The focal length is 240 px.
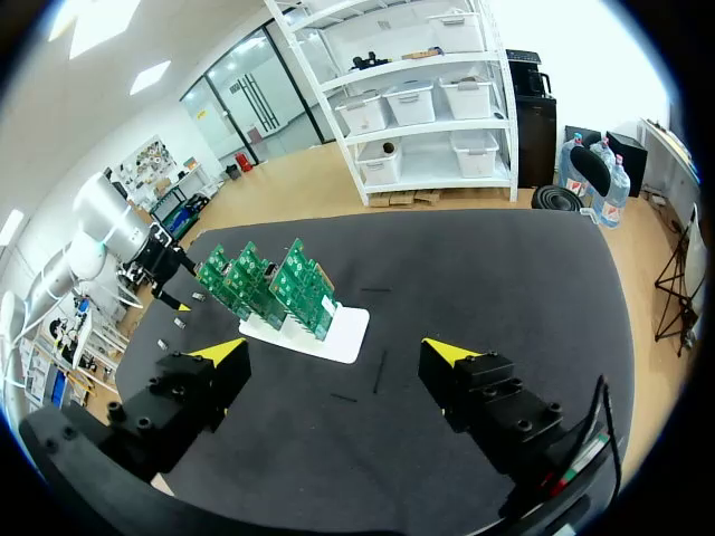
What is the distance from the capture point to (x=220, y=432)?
25.3 cm

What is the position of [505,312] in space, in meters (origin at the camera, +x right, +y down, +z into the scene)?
(0.204, 0.065, 0.238)

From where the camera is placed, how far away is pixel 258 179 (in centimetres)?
332.7

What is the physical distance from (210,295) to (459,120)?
4.733ft

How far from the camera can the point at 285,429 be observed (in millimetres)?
239

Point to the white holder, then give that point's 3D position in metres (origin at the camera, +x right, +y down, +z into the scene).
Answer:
(340, 328), at (-0.002, 0.096, 0.317)

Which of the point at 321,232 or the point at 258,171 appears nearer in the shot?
the point at 321,232

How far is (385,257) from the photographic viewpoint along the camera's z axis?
377mm

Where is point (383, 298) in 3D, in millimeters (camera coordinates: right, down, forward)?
(59, 55, 326)

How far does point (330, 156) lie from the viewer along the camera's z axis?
110.41 inches

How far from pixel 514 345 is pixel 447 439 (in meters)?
0.130

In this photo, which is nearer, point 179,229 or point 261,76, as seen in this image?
point 261,76

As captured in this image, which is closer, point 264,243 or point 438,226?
point 438,226

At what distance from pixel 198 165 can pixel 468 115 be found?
442.9 centimetres

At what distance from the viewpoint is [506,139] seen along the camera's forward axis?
3.686 feet

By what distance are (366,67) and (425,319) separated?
5.075ft

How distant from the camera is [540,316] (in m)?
0.209

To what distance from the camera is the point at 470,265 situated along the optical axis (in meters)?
0.303
